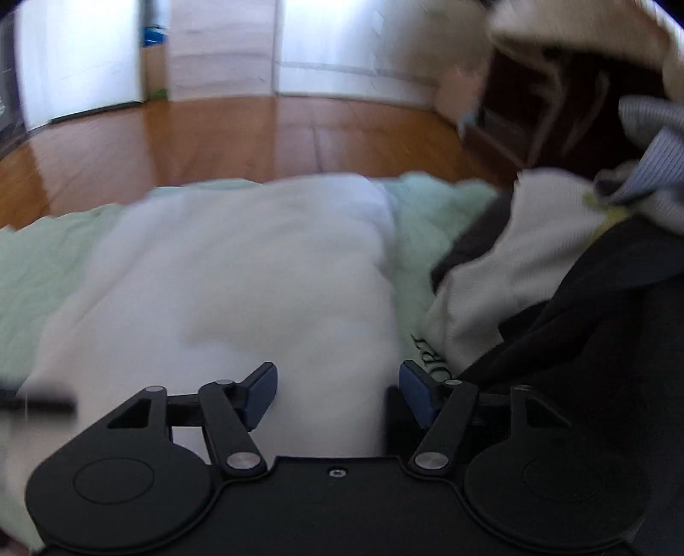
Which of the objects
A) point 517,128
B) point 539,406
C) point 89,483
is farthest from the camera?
point 517,128

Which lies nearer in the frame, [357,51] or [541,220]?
[541,220]

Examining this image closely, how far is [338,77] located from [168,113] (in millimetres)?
642

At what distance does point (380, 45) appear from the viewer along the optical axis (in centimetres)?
91.0

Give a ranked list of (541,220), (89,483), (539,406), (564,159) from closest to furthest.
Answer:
(89,483), (539,406), (541,220), (564,159)

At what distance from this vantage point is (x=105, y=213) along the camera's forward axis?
0.366 meters

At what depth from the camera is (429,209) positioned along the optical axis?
0.366 metres

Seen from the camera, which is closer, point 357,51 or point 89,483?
point 89,483

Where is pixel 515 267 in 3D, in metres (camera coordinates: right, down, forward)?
(0.128, -0.023, 0.202)

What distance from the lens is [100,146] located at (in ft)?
2.188

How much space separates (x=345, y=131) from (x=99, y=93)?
1.249 metres

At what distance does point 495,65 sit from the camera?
23.11 inches

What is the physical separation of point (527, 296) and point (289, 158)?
56.1 cm

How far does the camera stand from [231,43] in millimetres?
864

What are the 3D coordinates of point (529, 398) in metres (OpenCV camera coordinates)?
(0.060, 0.031, 0.083)

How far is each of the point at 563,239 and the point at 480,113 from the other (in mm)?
735

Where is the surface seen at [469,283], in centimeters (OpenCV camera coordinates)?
(9.7, -1.2, 21.9)

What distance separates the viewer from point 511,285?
200mm

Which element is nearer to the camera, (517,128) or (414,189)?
(414,189)

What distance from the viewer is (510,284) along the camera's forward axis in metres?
0.201

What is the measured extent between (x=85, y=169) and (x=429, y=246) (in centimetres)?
81.1

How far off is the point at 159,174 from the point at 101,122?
2.486ft

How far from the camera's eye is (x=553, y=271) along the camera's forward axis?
7.16 inches
